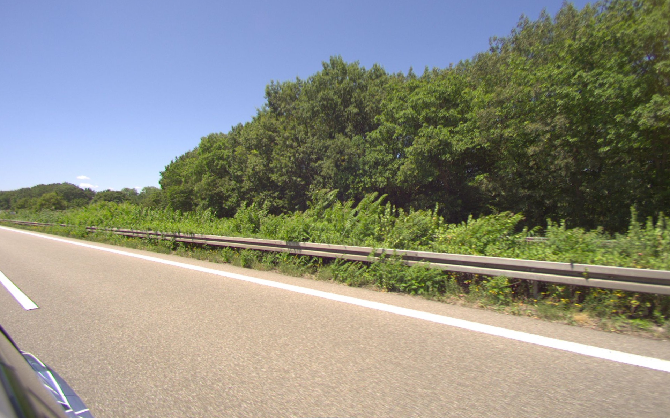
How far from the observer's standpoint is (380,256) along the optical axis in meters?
7.08

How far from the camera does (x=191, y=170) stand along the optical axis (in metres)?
63.1

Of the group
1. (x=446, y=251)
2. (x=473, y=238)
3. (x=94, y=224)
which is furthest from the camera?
(x=94, y=224)

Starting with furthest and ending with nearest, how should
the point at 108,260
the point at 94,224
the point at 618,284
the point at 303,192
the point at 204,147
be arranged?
1. the point at 204,147
2. the point at 303,192
3. the point at 94,224
4. the point at 108,260
5. the point at 618,284

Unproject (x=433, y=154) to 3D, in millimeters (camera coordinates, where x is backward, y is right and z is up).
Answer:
(-28100, 8381, 4165)

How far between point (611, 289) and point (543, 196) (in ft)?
80.5

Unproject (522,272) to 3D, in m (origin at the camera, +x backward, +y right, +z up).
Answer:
(-5.40, 2.98, -0.97)

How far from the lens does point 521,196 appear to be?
98.2 ft

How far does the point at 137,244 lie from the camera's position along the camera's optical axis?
14.8 metres

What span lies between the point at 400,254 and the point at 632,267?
342 cm

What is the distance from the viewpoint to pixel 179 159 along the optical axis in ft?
262

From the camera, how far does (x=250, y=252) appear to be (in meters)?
10.3

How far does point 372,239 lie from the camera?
7769mm

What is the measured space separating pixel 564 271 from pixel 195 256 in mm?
10177

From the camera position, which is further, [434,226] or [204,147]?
[204,147]

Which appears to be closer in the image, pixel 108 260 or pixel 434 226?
pixel 434 226

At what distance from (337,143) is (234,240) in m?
25.3

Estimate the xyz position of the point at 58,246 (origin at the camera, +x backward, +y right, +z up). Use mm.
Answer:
(-16275, -12705, -1761)

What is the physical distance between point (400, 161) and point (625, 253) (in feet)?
90.4

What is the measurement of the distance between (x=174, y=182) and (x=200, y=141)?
1975cm

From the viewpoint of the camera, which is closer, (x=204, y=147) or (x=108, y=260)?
(x=108, y=260)

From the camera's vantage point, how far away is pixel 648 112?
17949 mm

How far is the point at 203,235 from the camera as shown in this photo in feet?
39.1
